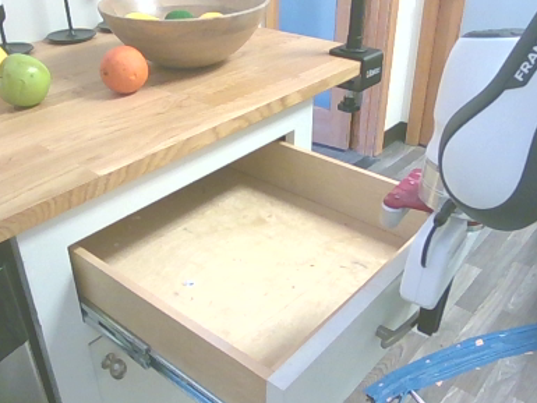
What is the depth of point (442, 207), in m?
0.521
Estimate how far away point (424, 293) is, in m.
0.516
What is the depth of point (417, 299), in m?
0.522
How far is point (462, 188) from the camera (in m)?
0.417
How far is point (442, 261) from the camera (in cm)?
51.2
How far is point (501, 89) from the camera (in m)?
0.389
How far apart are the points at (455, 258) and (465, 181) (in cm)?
17.4
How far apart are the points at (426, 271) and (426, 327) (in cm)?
15.5
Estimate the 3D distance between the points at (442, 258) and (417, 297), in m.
0.046
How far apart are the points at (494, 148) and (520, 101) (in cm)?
3.6
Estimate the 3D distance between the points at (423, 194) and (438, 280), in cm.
8.9
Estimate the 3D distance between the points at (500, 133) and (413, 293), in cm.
19.8
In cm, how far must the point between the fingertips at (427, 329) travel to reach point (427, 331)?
0.9
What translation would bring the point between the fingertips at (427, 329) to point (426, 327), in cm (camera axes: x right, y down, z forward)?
-0.5, -0.6, -1.0
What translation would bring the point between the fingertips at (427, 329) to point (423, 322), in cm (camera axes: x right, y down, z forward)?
-0.8, -1.1, -1.0
